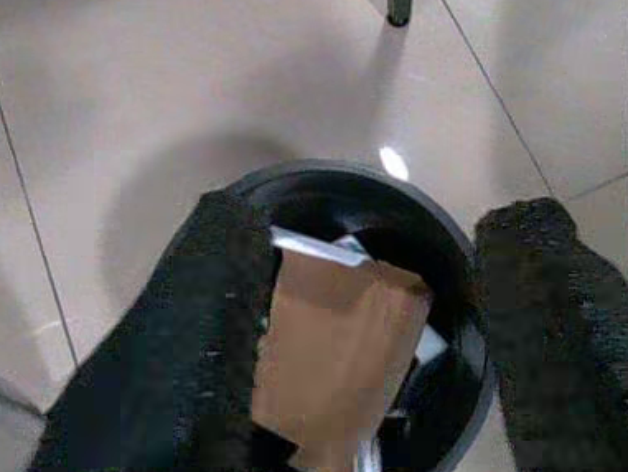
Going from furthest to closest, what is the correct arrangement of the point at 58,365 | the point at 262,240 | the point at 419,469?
the point at 58,365
the point at 419,469
the point at 262,240

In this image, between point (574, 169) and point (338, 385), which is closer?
point (338, 385)

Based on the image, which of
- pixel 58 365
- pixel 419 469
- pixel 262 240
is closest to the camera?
pixel 262 240

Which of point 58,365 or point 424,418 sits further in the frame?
point 58,365

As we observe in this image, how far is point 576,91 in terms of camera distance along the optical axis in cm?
75.7

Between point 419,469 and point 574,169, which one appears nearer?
point 419,469

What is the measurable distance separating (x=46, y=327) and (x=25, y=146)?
221 millimetres

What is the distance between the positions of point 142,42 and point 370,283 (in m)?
0.45

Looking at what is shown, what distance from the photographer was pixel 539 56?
2.520 ft

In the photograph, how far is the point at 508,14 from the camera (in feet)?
2.57

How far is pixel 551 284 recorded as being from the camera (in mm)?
78

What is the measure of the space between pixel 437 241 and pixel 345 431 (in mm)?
168

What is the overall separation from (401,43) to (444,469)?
1.659 feet

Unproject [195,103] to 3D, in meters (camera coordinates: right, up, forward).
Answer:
(-0.143, 0.160, 0.793)

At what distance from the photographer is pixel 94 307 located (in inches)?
29.27

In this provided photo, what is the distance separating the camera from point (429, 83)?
2.536ft

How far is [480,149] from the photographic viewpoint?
752 mm

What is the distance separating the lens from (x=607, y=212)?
2.380ft

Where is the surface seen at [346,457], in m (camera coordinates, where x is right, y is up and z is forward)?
(0.025, -0.165, 0.517)

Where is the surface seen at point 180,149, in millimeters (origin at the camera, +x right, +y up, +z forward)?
(-157, 102, 781)

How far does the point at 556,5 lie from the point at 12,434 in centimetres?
71.7

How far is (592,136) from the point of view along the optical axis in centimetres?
74.4

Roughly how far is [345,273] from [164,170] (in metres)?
0.30
